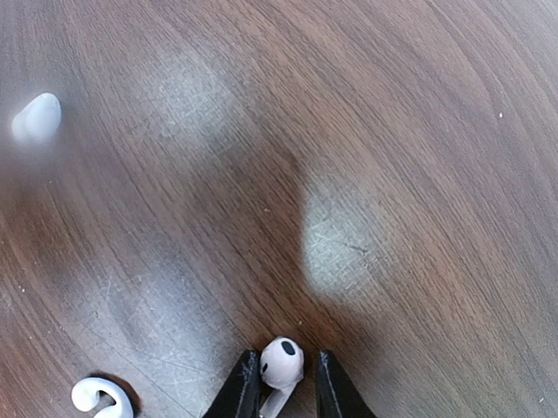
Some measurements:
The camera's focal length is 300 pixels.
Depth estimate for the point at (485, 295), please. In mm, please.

95 mm.

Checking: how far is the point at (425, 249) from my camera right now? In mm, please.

96 mm.

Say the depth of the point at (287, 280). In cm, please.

9.6 cm.

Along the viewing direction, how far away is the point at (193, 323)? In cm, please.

9.5 cm.

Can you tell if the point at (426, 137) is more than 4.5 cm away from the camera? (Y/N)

Y.

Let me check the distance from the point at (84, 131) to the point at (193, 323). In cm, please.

8.7 cm.

